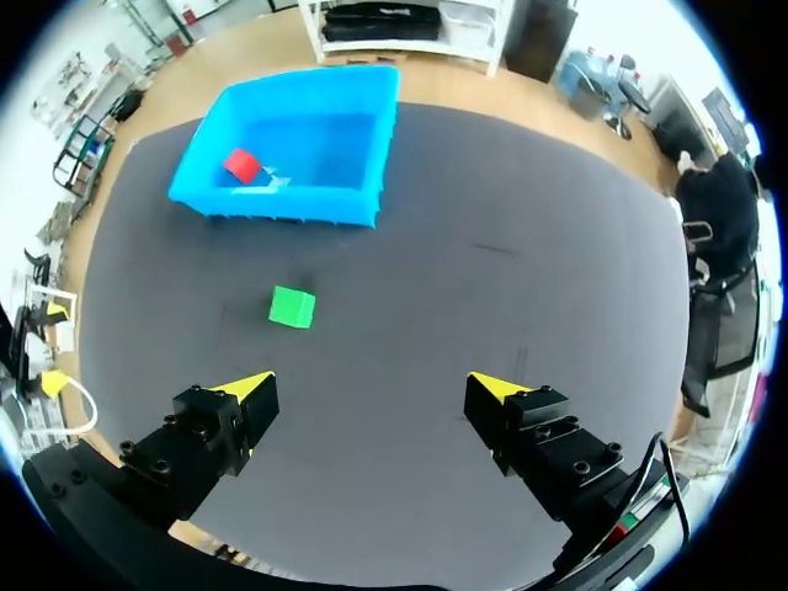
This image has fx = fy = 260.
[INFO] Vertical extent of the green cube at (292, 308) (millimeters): 31
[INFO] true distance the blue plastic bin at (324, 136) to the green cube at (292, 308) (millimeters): 208
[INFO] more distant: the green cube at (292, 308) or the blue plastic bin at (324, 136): blue plastic bin
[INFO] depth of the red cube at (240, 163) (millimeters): 240
